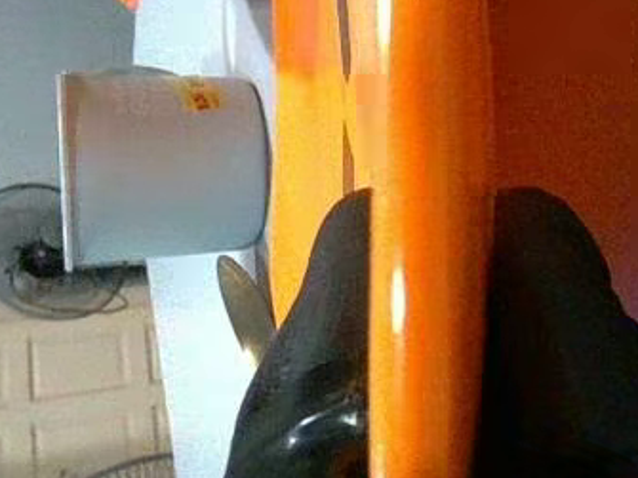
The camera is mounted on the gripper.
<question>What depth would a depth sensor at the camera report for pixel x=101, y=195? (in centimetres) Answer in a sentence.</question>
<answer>Seen from the camera, pixel x=101, y=195 lies at a depth of 29.3 centimetres.</answer>
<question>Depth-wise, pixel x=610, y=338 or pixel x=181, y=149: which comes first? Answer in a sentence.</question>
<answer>Between pixel x=610, y=338 and pixel x=181, y=149, the lens is nearest to pixel x=610, y=338.</answer>
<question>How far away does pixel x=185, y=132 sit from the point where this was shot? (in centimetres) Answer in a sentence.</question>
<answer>The camera depth at pixel x=185, y=132 is 30.7 centimetres.</answer>
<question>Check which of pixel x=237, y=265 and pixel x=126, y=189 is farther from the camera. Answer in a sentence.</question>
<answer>Of pixel x=237, y=265 and pixel x=126, y=189, the one farther from the camera is pixel x=237, y=265.</answer>
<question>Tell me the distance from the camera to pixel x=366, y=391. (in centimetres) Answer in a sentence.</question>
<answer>The photo places pixel x=366, y=391 at a depth of 6.3 centimetres.</answer>
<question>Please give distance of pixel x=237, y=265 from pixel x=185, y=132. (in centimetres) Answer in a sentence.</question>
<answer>From pixel x=237, y=265 to pixel x=185, y=132 it is 7.5 centimetres.</answer>
